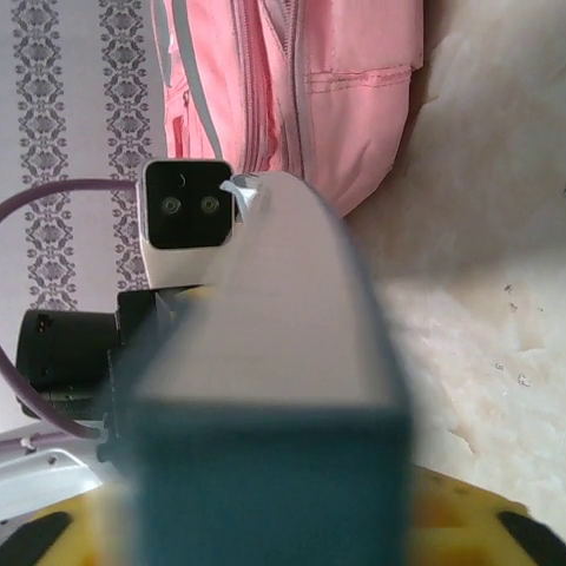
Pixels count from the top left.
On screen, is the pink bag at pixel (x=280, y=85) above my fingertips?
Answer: Yes.
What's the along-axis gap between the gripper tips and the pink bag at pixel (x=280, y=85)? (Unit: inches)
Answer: It's 7.8in.
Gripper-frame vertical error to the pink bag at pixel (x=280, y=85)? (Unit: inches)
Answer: Move the gripper 2.5in up.
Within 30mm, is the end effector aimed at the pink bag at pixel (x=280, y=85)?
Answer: No.
